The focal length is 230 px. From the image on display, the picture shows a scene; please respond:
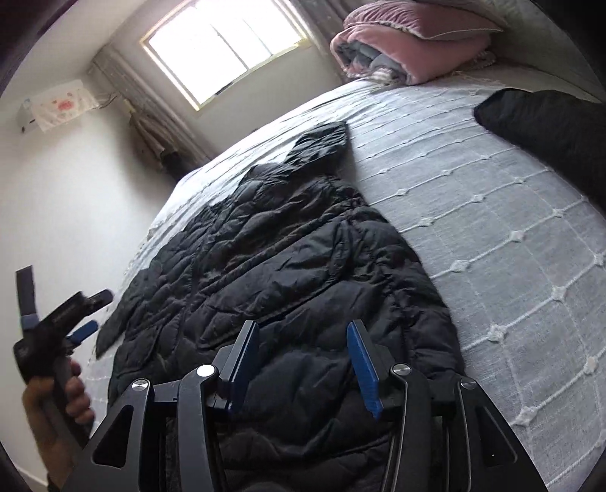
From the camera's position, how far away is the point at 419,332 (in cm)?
13.6

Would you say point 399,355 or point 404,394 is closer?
point 404,394

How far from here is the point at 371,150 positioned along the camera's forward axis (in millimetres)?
379

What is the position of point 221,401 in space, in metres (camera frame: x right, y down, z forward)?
(-0.027, 0.044, 0.064)

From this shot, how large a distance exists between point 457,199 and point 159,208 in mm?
2296

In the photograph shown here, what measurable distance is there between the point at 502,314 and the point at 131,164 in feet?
8.249

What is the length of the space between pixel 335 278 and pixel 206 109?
2517mm

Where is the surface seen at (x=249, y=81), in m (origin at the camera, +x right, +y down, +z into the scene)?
(-0.529, -1.784, 1.711)

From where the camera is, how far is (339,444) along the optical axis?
11.4 centimetres

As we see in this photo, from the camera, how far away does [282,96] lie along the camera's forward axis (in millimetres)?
1843

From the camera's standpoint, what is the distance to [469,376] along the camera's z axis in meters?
0.119

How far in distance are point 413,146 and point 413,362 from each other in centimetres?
34.4

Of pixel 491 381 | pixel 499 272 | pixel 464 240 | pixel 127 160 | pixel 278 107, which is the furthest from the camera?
pixel 278 107

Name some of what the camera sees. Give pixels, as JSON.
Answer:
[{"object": "jacket", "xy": [287, 257]}]

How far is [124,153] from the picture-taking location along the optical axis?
1543mm

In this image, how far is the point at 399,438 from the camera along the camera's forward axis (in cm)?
4.6

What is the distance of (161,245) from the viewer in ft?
2.308

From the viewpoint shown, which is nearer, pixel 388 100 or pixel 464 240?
pixel 464 240
